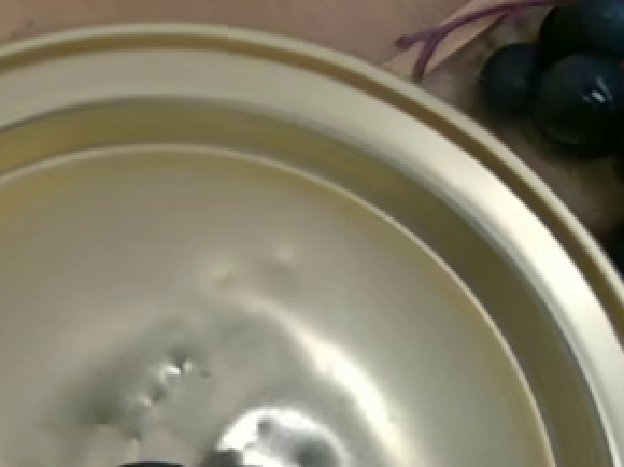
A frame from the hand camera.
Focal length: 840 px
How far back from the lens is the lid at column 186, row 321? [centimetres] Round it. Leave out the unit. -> 14
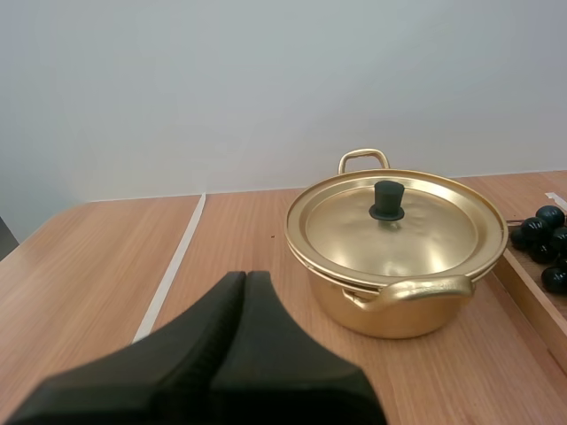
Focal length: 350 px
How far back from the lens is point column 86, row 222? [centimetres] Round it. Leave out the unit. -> 47
